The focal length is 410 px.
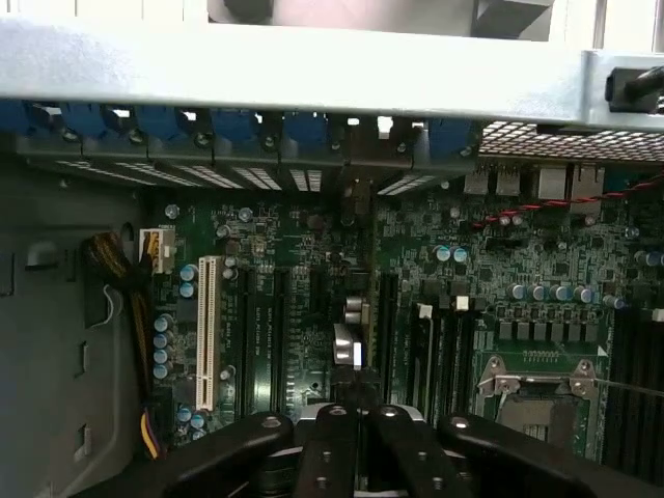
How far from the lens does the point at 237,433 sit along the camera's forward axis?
96 millimetres

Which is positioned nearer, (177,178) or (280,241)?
(177,178)

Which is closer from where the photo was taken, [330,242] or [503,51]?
[503,51]

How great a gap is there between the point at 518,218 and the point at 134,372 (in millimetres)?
233

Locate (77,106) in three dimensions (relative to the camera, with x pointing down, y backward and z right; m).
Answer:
(-0.040, -0.109, -0.068)

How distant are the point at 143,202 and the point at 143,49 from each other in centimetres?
16.3

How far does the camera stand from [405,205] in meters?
0.236

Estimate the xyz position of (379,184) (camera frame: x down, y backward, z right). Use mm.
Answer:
(-29, -171, 20)

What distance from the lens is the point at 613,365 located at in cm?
24.4

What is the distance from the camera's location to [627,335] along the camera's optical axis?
0.796 ft

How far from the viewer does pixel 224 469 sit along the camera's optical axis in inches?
3.38

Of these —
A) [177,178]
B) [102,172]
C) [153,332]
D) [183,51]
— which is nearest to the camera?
[183,51]

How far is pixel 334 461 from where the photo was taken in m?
0.082

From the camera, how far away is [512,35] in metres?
0.239

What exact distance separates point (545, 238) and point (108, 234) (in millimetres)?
231

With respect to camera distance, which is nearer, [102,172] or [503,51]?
[503,51]

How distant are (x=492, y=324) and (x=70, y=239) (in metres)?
0.221

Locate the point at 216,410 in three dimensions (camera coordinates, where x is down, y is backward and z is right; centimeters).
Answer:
(9.1, -23.8, -6.7)

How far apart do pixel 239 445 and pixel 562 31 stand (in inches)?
11.64

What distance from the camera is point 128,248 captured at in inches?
8.47

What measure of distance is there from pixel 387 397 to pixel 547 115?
0.190 metres

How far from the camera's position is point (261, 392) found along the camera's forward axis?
0.783 feet

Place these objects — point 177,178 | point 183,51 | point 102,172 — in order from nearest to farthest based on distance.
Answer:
point 183,51 < point 102,172 < point 177,178
